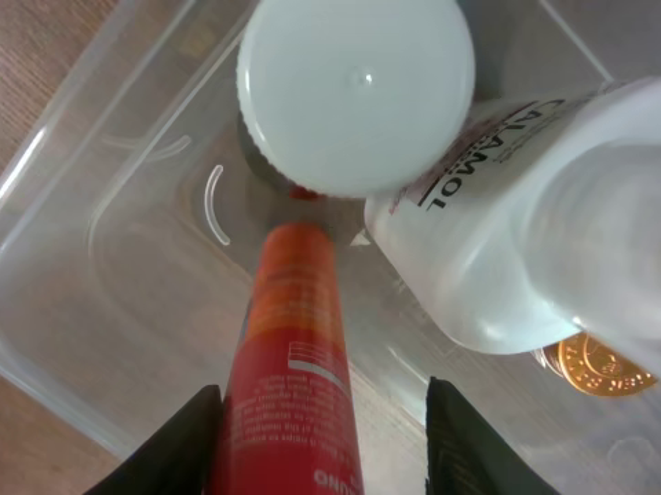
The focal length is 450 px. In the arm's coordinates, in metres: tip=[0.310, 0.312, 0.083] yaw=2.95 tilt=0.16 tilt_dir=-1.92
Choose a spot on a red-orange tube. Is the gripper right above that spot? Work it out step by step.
Red-orange tube: pixel (289, 359)
Spot straight below the gripper: (302, 271)
Gap right in the image ~ -0.003 m
Gap up in the image ~ 0.013 m, after correcting for the viewing angle (in raw pixels, the point is below the landing spot)
Image right, in the arm's axes = (cos(yaw), sin(yaw)) = (cos(2.95), sin(2.95)) = (-0.982, 0.190)
Image up, in the arm's axes = (-sin(yaw), cos(yaw)) = (-0.190, -0.982)
Move = gap right * image right + gap up * image up = -0.003 * (-0.982, 0.190) + 0.013 * (-0.190, -0.982) = (0.000, -0.013) m
New position = tip + move = (0.310, 0.312) + (0.000, -0.013) = (0.310, 0.299) m
Length of the move = sqrt(0.000**2 + (-0.013)**2) = 0.013 m
Lined up (within 0.02 m)? 0.013 < 0.02, so yes
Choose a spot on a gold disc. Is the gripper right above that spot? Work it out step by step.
Gold disc: pixel (594, 365)
Spot straight below the gripper: (302, 271)
Gap right in the image ~ 0.087 m
Gap up in the image ~ -0.012 m
Image right, in the arm's axes = (cos(yaw), sin(yaw)) = (cos(2.95), sin(2.95)) = (-0.982, 0.190)
Image up, in the arm's axes = (-sin(yaw), cos(yaw)) = (-0.190, -0.982)
Move = gap right * image right + gap up * image up = 0.087 * (-0.982, 0.190) + (-0.012) * (-0.190, -0.982) = (-0.083, 0.028) m
New position = tip + move = (0.310, 0.312) + (-0.083, 0.028) = (0.227, 0.340) m
Length of the move = sqrt((-0.083)**2 + 0.028**2) = 0.088 m
Lined up (within 0.02 m)? 0.088 >= 0.02, so no
